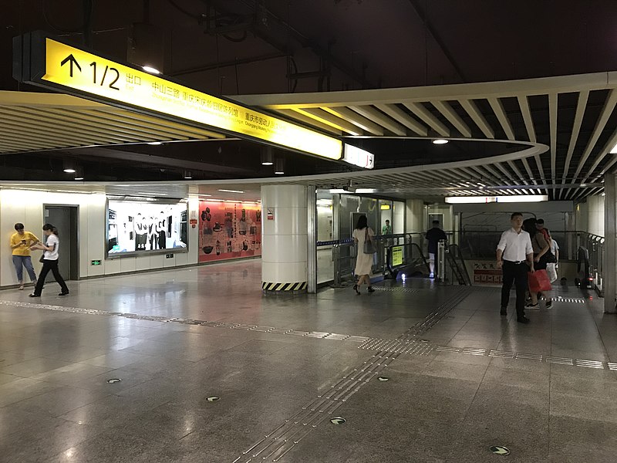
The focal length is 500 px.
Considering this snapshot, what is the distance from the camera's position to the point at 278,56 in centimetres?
652

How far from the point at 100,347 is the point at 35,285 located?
21.6 ft

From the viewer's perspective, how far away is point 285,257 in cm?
1126

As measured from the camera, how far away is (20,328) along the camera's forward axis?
762 cm

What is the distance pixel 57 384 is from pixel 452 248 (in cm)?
1232

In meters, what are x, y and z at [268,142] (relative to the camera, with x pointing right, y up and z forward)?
(-0.39, 0.85, 4.77)

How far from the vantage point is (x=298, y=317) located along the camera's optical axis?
8.32 meters

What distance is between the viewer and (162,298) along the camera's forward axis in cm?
1072

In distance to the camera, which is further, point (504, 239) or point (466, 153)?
point (466, 153)

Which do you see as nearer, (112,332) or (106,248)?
(112,332)

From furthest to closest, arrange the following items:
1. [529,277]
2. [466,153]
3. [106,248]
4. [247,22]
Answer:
[106,248] → [466,153] → [529,277] → [247,22]

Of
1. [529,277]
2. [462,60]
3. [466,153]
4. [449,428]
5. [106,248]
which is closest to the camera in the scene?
[449,428]

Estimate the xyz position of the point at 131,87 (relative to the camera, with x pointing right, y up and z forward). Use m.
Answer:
(-1.15, 0.93, 3.23)

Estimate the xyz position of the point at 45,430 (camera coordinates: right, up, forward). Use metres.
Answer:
(-2.02, -1.52, 3.81)

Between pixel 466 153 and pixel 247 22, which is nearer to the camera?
pixel 247 22

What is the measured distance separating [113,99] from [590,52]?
6337 millimetres

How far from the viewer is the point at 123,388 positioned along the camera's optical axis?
15.7ft

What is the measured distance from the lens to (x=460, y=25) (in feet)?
19.8

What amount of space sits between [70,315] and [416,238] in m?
13.1

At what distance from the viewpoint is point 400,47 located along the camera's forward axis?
6.53 m

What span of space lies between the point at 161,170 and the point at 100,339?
7.66 meters

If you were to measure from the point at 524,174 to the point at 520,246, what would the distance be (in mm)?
3127

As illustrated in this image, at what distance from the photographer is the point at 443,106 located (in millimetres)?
4426
